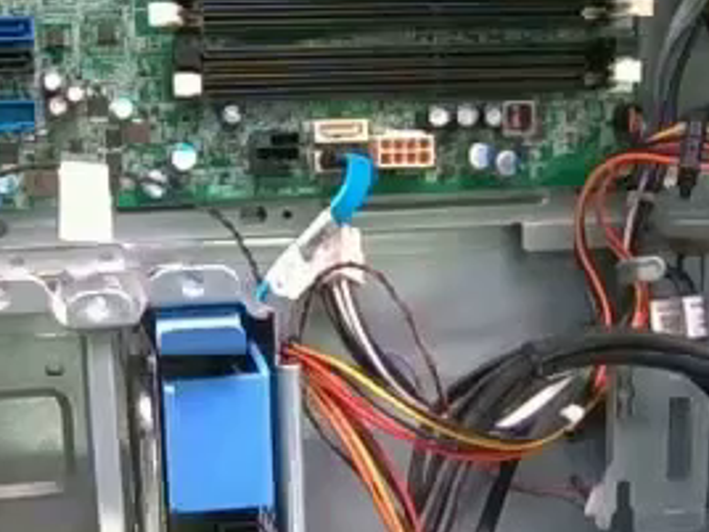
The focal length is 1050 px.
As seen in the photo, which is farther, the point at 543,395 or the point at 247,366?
the point at 543,395

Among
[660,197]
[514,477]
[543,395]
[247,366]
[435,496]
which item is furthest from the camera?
[514,477]

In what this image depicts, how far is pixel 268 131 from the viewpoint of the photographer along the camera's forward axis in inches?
13.50

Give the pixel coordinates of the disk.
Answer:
[212,424]

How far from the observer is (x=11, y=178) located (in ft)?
1.058

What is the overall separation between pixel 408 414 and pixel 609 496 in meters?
0.075

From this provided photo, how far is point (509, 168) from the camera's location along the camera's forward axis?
36.2 centimetres

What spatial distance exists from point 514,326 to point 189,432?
206mm

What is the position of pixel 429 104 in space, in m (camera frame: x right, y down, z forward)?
(0.024, -0.052, 0.357)

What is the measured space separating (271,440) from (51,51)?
0.171 meters

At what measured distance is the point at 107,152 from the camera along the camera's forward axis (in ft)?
1.089

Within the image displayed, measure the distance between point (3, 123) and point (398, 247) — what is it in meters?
0.139

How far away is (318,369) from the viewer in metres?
0.324

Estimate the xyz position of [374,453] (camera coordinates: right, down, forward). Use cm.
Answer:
(0.6, 5.6, 30.7)

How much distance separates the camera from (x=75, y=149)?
32.8 centimetres

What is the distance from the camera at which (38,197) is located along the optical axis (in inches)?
12.89

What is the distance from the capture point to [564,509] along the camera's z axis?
39.8cm

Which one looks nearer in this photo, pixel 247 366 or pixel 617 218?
pixel 247 366
